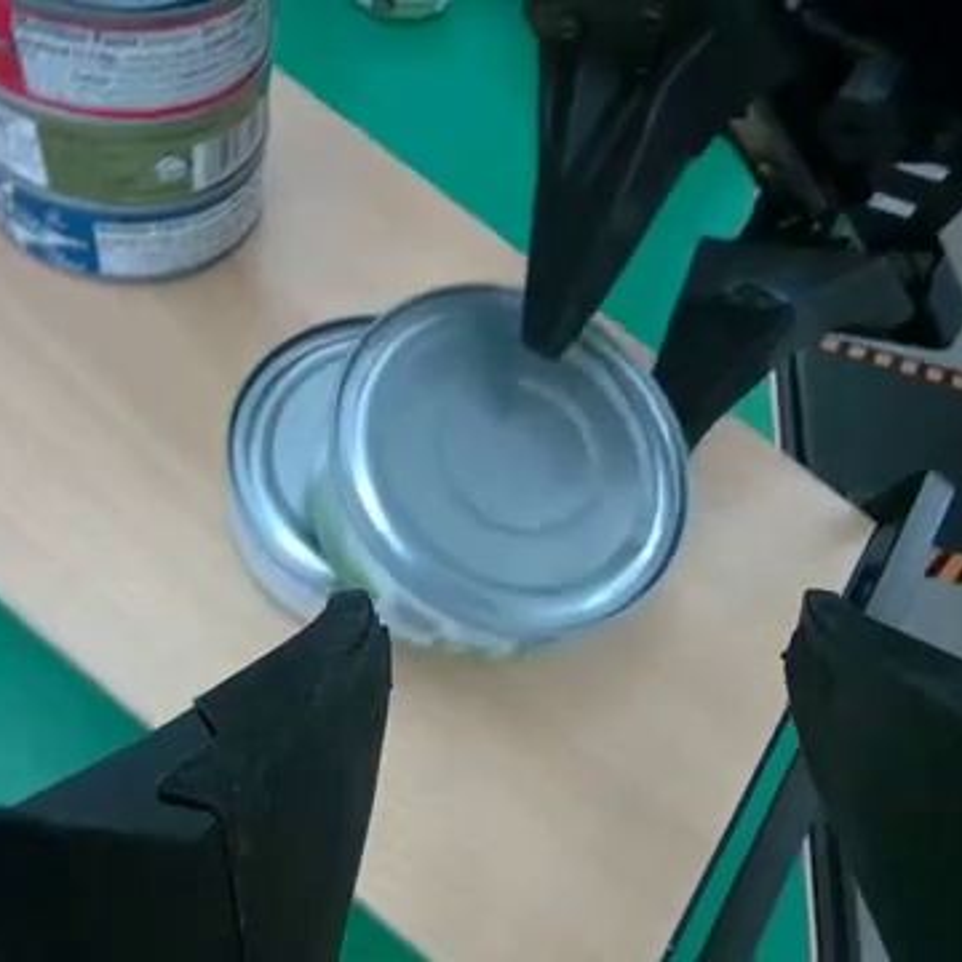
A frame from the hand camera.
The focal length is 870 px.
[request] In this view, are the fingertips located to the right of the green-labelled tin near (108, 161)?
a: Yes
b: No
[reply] a
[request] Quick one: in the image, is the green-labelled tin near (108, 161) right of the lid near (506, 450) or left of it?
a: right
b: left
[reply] b
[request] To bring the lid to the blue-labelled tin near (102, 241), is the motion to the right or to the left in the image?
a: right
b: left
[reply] b
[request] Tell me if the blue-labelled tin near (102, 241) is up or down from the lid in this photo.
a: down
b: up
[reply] b
